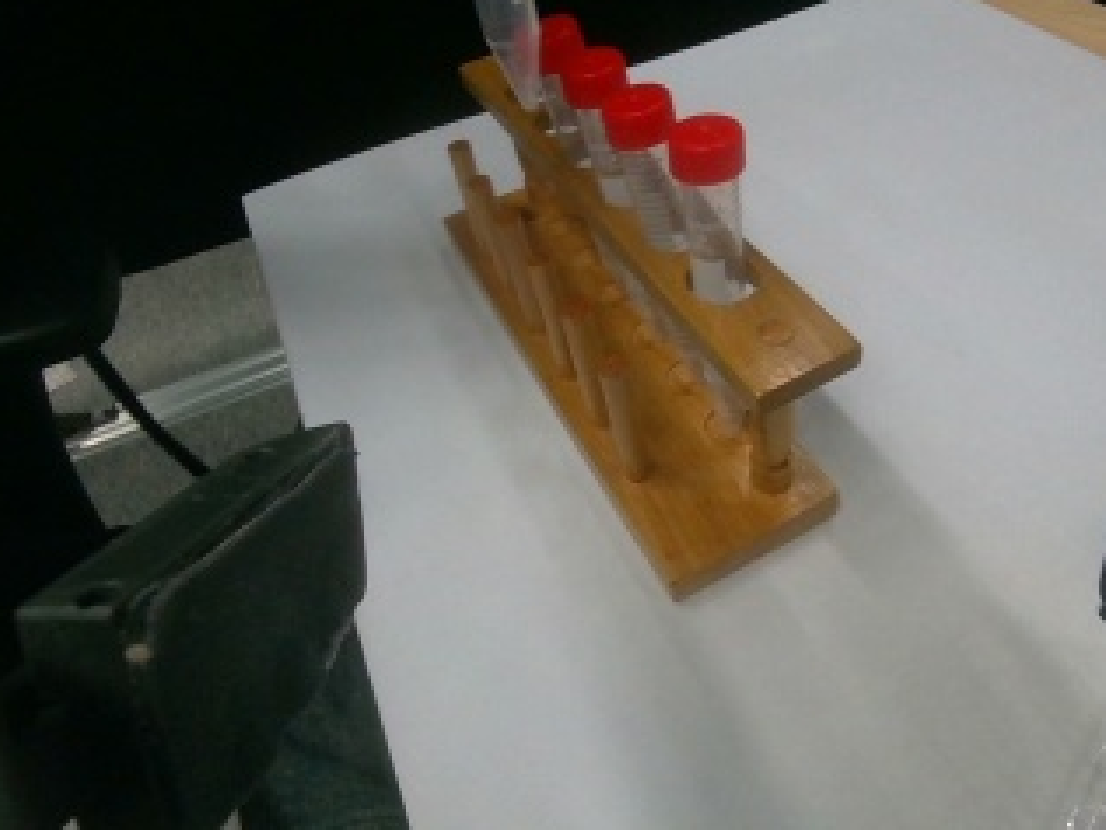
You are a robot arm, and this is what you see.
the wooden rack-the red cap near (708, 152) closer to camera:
the red cap
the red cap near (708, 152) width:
1.9 cm
